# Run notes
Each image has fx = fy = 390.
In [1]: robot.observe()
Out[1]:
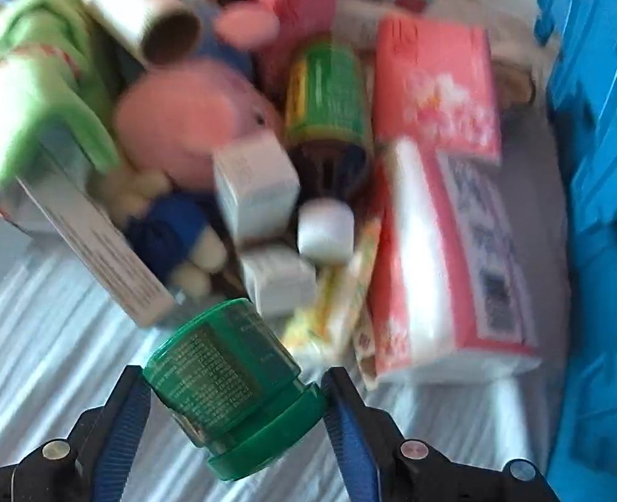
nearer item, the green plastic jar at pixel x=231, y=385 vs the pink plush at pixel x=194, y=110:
the green plastic jar
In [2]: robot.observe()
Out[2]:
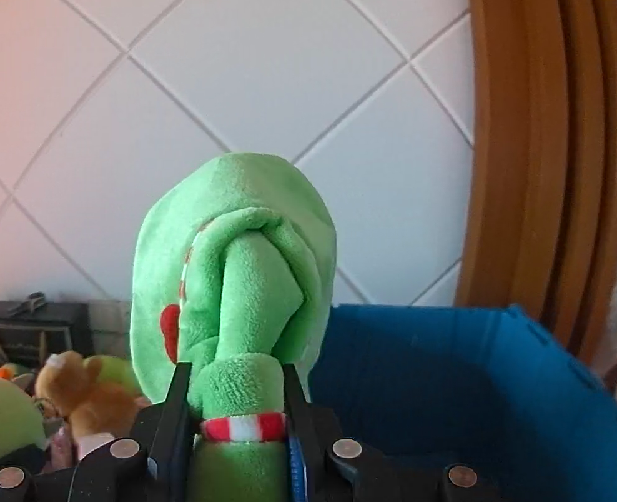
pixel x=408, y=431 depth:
60.4 cm
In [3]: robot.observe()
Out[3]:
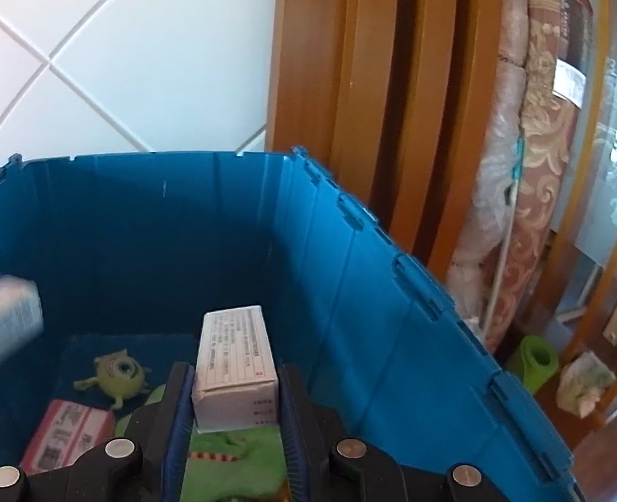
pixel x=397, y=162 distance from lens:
75.7 cm
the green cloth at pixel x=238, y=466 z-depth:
33.7 cm
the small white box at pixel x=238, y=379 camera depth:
10.7 cm
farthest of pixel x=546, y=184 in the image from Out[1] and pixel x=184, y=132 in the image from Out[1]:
pixel x=546, y=184 in the image from Out[1]
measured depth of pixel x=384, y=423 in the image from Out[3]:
24.7 cm
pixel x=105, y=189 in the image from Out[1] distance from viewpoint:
15.9 cm
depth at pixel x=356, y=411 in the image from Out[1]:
9.0 cm
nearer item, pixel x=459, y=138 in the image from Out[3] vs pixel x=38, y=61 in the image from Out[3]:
pixel x=38, y=61 in the image from Out[3]
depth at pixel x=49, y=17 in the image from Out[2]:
59.1 cm
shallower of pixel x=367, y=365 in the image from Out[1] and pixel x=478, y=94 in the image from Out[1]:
pixel x=367, y=365 in the image from Out[1]
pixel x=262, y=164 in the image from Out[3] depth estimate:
50.5 cm
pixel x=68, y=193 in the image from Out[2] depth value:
69.8 cm
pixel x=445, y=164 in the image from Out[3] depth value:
79.9 cm
